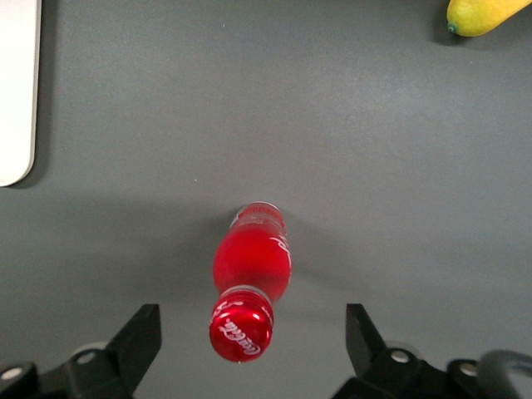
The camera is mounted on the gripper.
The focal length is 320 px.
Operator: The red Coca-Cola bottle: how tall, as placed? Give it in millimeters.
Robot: 187 mm
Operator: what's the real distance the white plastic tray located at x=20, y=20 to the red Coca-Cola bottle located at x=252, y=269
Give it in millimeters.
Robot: 311 mm
